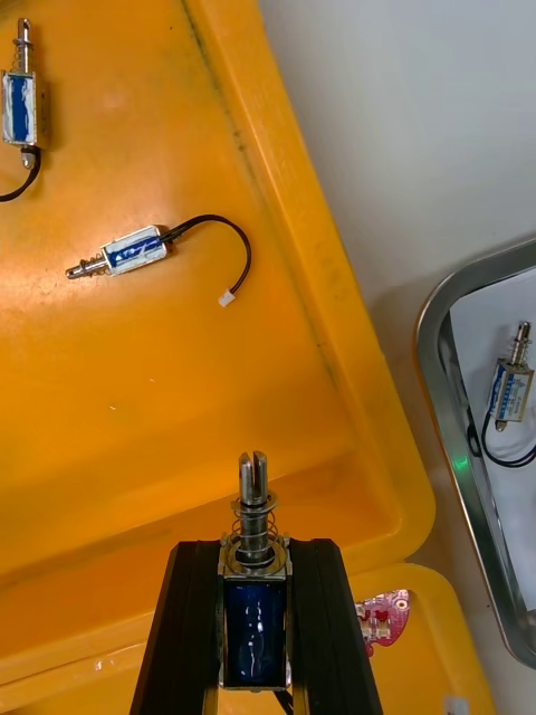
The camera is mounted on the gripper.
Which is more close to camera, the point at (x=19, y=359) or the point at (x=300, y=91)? the point at (x=300, y=91)
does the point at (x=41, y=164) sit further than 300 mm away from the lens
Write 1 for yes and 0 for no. 0
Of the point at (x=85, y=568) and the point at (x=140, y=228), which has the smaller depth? the point at (x=140, y=228)
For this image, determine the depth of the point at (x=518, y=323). 230 mm
